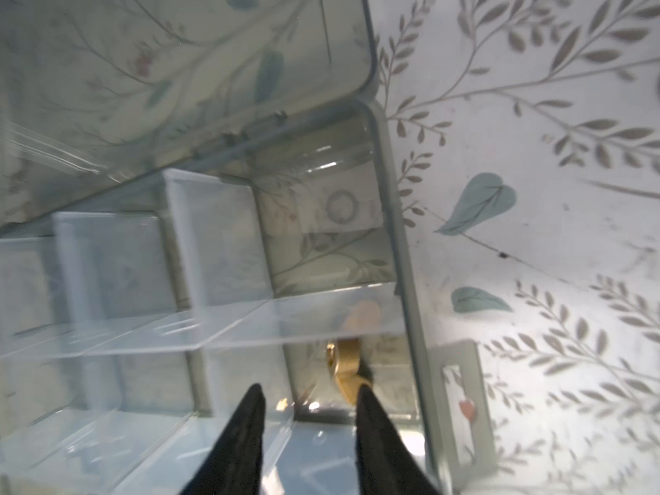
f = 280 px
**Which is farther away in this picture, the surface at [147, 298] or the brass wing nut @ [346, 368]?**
I'd go with the surface at [147, 298].

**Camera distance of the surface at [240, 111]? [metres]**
That's 0.150 metres.

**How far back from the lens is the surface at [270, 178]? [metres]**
About 0.148 metres from the camera.

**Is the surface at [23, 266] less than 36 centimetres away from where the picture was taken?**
yes

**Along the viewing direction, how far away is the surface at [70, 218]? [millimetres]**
124 millimetres from the camera.

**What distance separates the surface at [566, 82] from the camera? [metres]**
It's about 0.111 metres away.

